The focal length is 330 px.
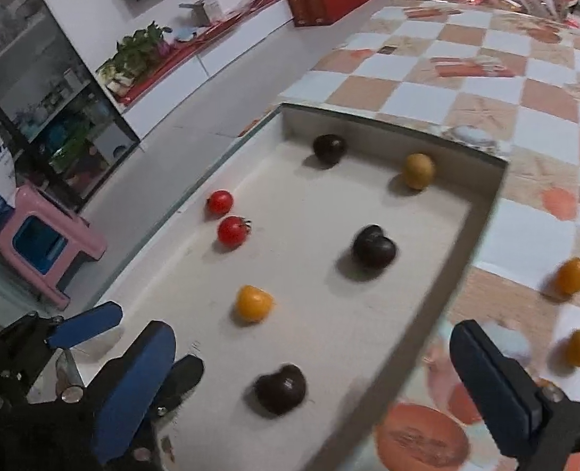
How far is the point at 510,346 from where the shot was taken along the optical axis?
145 millimetres

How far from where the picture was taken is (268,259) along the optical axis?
229mm

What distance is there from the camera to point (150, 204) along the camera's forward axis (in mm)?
1326

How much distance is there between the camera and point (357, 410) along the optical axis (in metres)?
0.153

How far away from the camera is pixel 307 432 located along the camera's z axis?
0.503ft

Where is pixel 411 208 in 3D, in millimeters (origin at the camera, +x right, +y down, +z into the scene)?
(84, -18, 216)

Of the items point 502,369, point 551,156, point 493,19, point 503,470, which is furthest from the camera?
point 493,19

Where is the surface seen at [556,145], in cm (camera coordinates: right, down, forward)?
(22.5, -7.7, 20.2)

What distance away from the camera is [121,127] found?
1490 mm

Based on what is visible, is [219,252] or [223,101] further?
[223,101]

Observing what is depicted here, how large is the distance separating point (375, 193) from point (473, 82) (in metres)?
0.189

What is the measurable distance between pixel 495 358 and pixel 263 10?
2.293 m

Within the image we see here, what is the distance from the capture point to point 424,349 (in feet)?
0.443

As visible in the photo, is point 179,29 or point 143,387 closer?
point 143,387

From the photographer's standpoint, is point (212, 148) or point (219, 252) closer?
point (219, 252)

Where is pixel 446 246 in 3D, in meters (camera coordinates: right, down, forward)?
(0.099, 0.007, 0.191)

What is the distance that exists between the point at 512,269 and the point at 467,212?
0.052 m

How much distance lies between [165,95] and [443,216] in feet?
5.823

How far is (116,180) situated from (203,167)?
1.953 ft

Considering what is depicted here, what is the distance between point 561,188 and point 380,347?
18.2 cm

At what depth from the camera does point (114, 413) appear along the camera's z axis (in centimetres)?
6.7

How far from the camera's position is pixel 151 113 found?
1.583 metres

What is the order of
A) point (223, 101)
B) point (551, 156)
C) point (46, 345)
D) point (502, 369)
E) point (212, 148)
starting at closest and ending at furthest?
1. point (502, 369)
2. point (46, 345)
3. point (551, 156)
4. point (212, 148)
5. point (223, 101)
